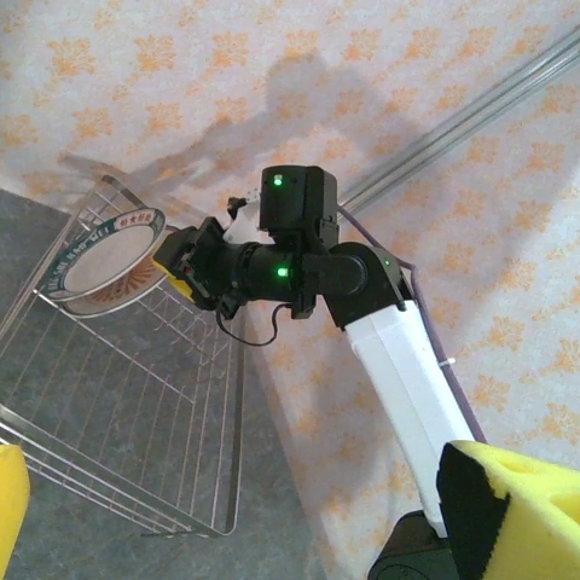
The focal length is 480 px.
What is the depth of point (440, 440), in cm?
36.7
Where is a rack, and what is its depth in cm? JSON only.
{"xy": [119, 404], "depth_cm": 61.9}
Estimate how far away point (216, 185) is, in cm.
79.2
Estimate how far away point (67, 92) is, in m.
0.570
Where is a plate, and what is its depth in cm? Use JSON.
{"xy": [98, 259], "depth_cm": 60.6}
